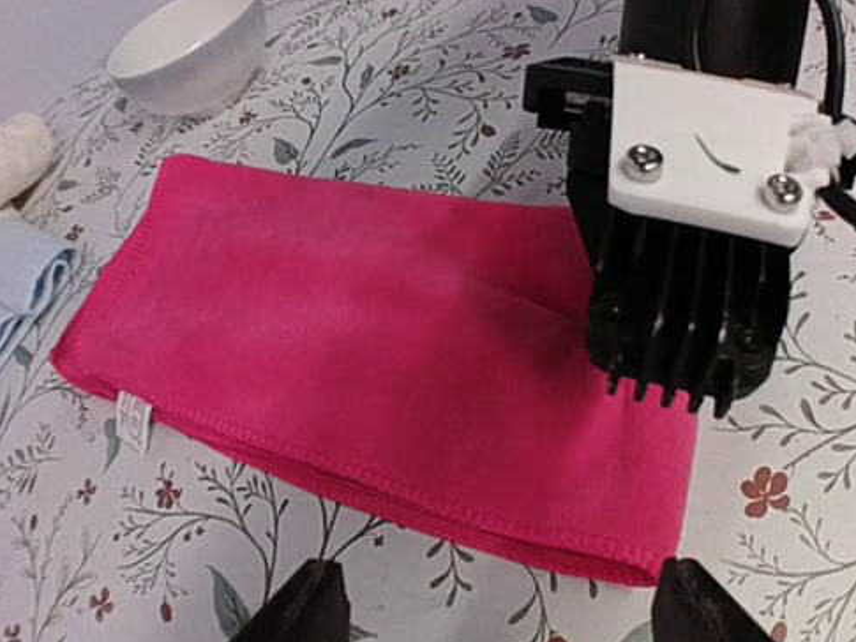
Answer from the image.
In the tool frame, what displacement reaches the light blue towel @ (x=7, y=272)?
Left: 287mm / down: 22mm / forward: 184mm.

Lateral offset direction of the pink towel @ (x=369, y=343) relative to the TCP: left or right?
Left.

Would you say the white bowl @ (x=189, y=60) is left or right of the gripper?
Left.

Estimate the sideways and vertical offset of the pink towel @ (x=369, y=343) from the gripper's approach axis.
Left: 51mm / down: 32mm.

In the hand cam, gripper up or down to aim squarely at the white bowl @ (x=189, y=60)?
Up.

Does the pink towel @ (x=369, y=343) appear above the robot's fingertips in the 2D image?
Yes.

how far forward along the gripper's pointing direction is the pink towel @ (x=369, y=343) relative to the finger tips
~136mm.

